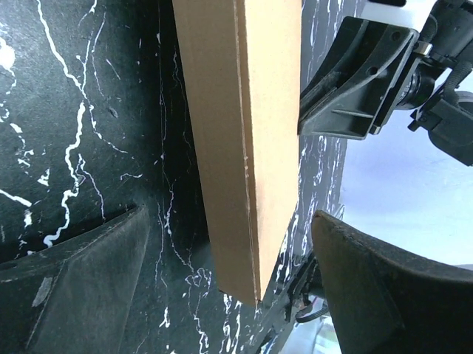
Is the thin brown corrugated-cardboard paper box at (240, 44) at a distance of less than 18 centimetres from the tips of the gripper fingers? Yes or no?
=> Yes
